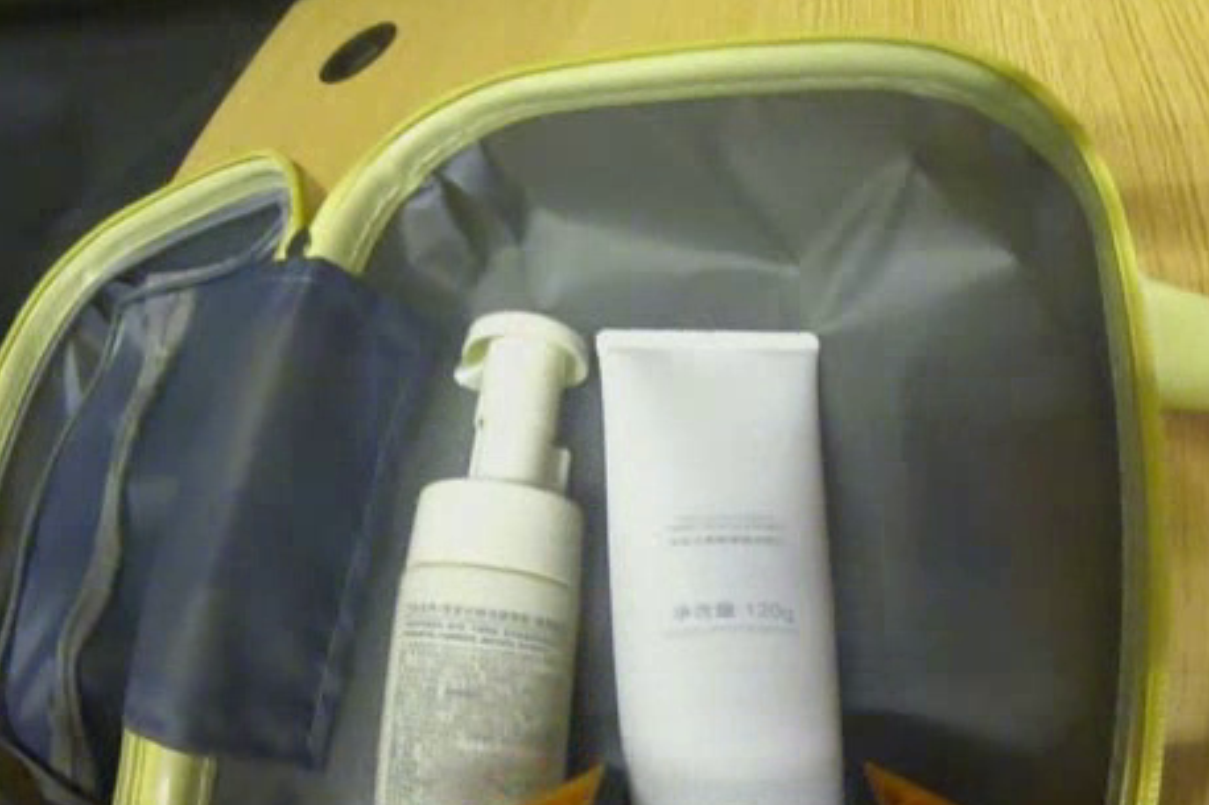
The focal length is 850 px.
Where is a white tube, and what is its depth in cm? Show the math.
Pixel: (708, 394)
Opposite edges: (613, 643), (832, 630)
Apparent span = sqrt((832 - 613)**2 + (643 - 630)**2) = 219 px
Real span ~ 4.2 cm
Depth = focal length * real span / apparent span = 850 * 4.2 / 219 = 16.3 cm
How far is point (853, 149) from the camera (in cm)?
19.8
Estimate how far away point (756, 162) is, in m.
0.211
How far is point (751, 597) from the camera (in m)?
0.159
